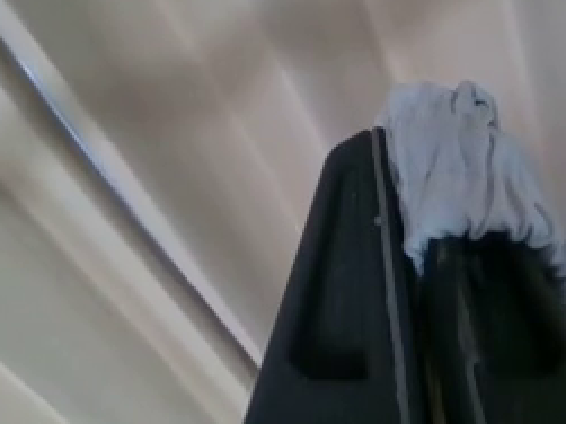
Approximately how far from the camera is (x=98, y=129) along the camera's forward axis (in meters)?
0.631

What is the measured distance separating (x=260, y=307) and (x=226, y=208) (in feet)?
0.464

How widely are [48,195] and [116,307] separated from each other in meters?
0.193

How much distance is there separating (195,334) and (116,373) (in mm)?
137

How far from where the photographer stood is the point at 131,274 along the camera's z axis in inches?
30.42

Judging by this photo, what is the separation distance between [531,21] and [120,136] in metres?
0.372

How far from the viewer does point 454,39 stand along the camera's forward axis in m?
0.647

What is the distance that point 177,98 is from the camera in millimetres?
659

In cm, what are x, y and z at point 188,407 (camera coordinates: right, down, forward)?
(-12.3, 25.9, 99.6)

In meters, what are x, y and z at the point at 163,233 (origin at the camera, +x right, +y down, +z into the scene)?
(-0.113, 0.020, 0.720)

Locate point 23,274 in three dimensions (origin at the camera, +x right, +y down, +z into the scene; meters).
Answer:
(-0.266, 0.063, 0.785)

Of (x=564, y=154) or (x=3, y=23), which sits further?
(x=564, y=154)

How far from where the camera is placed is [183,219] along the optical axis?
71.4 cm

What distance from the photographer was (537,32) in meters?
0.635

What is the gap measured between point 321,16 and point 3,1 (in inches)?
9.73

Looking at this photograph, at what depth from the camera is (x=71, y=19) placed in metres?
0.580

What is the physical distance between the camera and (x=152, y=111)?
652 millimetres

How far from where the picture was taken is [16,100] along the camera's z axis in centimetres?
60.9

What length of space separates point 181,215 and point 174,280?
0.317 ft
